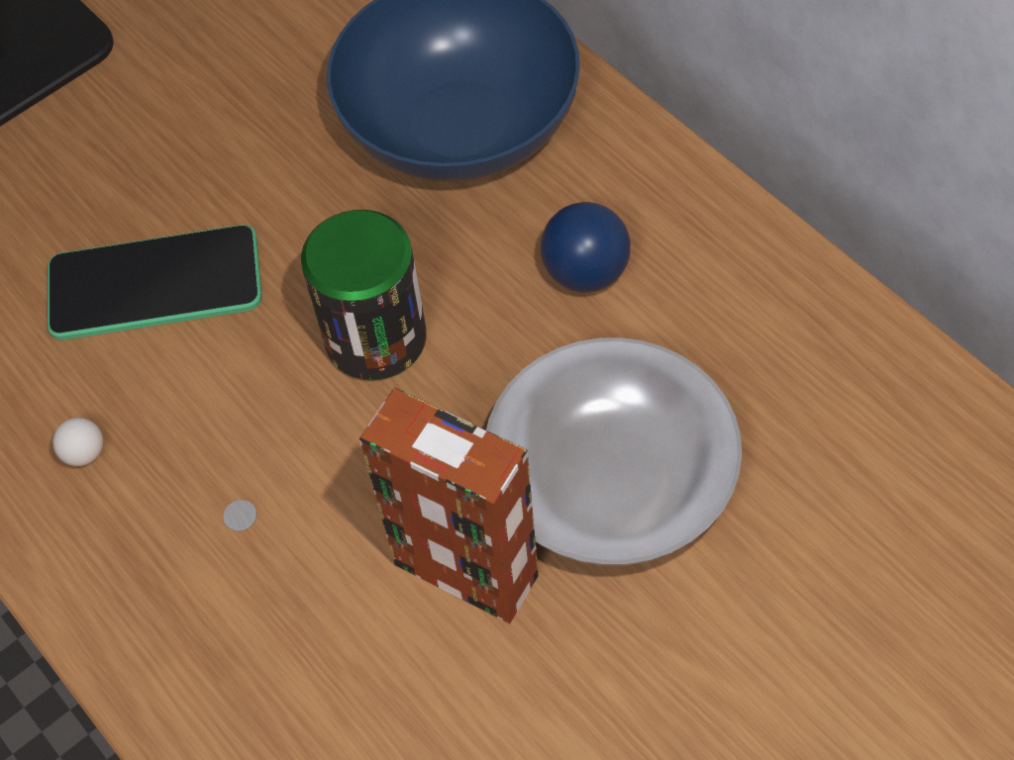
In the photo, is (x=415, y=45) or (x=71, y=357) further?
(x=415, y=45)

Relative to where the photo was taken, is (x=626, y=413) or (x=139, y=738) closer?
(x=139, y=738)

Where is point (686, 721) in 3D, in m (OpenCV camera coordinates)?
(0.112, 0.213, 0.957)

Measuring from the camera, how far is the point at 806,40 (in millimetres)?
1377

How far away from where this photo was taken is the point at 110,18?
129.3cm

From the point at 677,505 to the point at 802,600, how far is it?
0.102 meters

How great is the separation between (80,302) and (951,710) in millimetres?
669

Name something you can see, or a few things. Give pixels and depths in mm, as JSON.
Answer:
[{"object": "coin", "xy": [240, 516], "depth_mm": 1045}, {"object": "bowl", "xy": [621, 448], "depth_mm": 1054}]

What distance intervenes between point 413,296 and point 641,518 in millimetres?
214

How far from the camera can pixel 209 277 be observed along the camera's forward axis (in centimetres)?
114.1

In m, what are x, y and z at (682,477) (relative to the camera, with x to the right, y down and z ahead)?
(0.118, 0.066, 1.038)

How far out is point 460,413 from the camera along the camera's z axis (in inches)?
42.50

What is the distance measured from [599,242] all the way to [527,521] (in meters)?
0.240

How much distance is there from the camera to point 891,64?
130.4 cm

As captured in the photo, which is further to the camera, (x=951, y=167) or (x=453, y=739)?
(x=951, y=167)

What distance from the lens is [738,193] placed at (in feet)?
3.822

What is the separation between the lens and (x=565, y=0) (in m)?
1.676

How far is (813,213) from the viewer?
1.543 m
